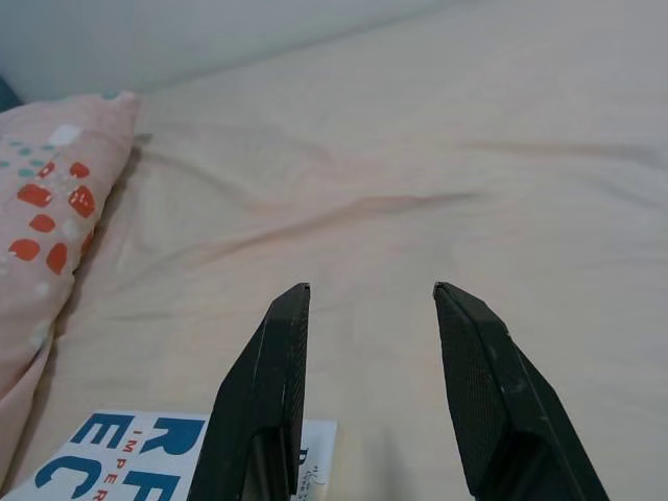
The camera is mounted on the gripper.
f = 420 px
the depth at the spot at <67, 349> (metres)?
0.395 m
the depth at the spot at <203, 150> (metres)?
0.591 m
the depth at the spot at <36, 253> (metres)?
0.395 m
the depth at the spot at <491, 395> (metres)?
0.074 m
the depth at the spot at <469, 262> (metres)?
0.329 m
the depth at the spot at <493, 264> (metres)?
0.321 m
